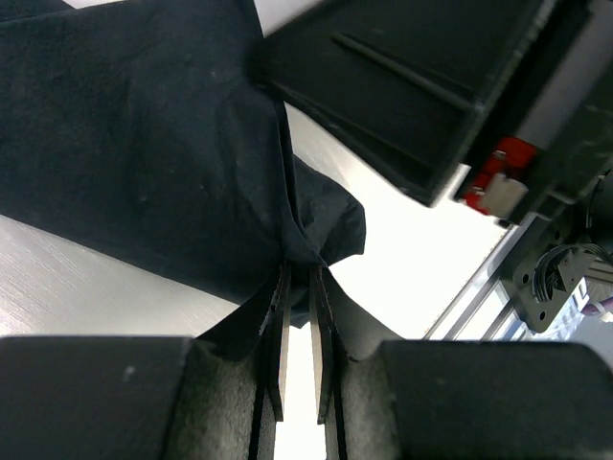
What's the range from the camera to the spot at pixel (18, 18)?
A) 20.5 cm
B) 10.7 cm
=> B) 10.7 cm
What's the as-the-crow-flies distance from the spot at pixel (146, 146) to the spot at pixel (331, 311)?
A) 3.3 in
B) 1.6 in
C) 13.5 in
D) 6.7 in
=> A) 3.3 in
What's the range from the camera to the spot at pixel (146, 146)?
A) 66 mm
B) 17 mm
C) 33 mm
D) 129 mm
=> D) 129 mm
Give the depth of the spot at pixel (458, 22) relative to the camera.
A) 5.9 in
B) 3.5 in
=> B) 3.5 in
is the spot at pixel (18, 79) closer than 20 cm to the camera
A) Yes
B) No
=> A) Yes
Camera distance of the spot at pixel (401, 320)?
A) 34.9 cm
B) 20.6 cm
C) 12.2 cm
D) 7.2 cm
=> B) 20.6 cm
